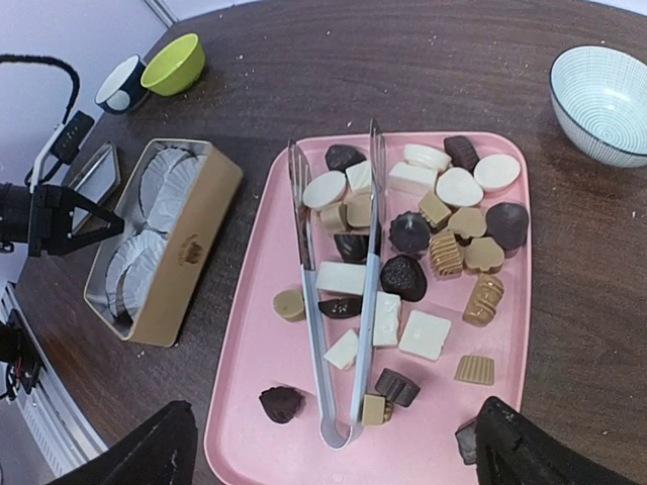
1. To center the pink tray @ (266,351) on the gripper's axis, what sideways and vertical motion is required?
Left 5.1 centimeters, down 9.5 centimeters.
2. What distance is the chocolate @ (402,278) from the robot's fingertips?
Around 14.3 centimeters.
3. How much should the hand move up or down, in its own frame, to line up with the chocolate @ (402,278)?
Down 2.6 centimeters.
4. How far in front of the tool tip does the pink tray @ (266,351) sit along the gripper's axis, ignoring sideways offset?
Around 13.7 centimeters.
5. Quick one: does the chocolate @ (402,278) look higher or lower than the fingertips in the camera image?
Higher.
